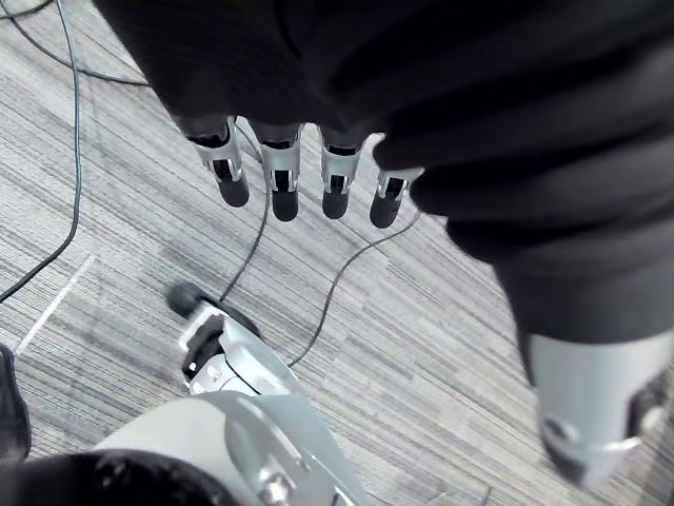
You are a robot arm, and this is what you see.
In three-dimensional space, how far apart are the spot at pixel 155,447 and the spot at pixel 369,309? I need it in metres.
0.56 m.
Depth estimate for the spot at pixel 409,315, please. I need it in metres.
0.70 m.
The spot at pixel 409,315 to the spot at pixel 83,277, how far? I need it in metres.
0.60 m.
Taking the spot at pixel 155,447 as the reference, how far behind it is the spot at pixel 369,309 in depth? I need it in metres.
0.54 m.
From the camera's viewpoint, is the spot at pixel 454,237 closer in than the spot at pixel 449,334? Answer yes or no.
Yes.
